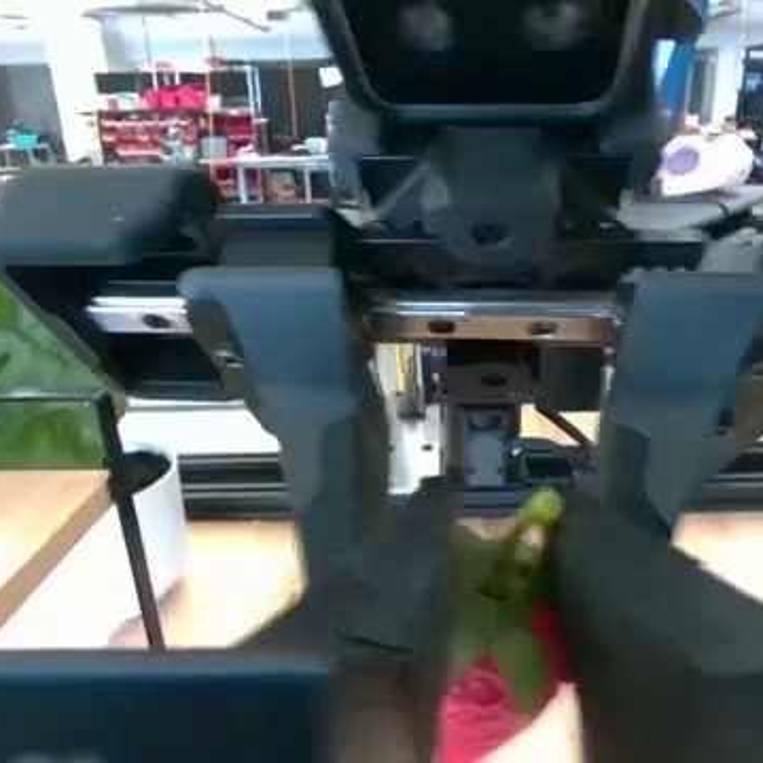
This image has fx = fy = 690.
* **offset from gripper axis to the leafy red strawberry seen at <492, 624>:** Left by 0.2 cm and down by 1.0 cm.
* **distance camera to the leafy red strawberry seen at <492, 624>:** 9.8 cm.
